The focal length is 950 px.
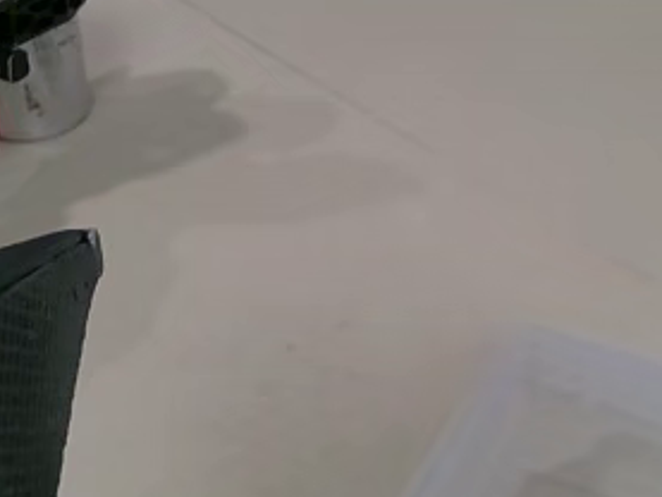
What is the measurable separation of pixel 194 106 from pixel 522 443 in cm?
28.0

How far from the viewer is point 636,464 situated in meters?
0.267

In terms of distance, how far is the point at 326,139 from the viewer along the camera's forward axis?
0.449 metres

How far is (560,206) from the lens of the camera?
15.25 inches

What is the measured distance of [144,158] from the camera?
1.455 ft

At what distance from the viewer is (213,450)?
28.4 centimetres

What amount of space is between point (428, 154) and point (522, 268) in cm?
10.1

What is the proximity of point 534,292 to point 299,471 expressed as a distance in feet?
0.370

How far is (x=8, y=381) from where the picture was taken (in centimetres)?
7.8

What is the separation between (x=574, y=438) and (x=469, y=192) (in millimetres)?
149

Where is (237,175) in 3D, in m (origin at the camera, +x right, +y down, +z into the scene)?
(-0.042, -0.033, 0.425)

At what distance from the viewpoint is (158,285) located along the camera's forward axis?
1.168ft

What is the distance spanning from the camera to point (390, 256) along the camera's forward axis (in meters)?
0.363

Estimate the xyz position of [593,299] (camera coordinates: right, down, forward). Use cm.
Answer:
(9.1, 1.8, 32.8)

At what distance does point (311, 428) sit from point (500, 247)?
0.117 metres

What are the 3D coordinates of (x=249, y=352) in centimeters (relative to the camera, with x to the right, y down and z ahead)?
(-2.7, 3.5, 32.0)

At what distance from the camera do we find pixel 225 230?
1.266 feet

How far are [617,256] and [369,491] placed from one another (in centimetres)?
14.4
